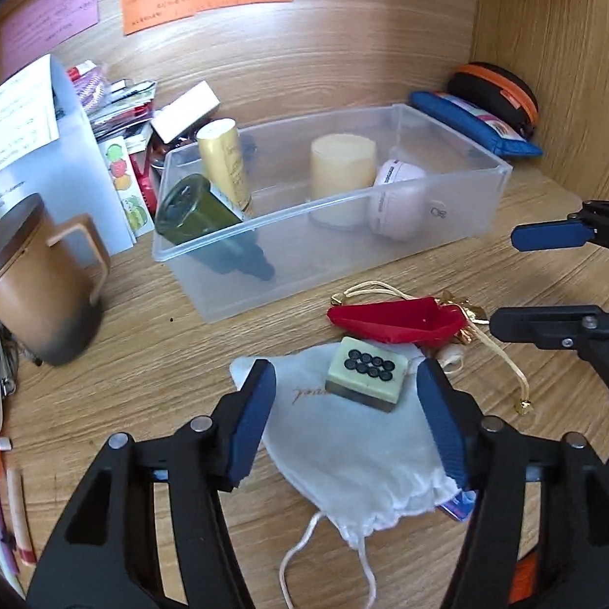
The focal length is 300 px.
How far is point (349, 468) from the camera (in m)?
0.102
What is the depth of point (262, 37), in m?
0.264
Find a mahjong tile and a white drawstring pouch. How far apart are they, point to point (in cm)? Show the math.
Mahjong tile: at (367, 378), depth ≈ 12.9 cm
White drawstring pouch: at (347, 443), depth ≈ 11.5 cm
Difference across the image ≈ 2.7 cm
Depth difference = 12.9 - 11.5 = 1.4 cm
Total distance = sqrt(difference across the image^2 + depth difference^2) = sqrt(2.7^2 + 1.4^2) = 3.0 cm
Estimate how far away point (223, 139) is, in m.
0.165
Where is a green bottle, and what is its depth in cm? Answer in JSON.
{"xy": [200, 215], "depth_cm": 13.8}
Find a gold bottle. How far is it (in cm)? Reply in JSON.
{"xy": [224, 161], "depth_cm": 17.4}
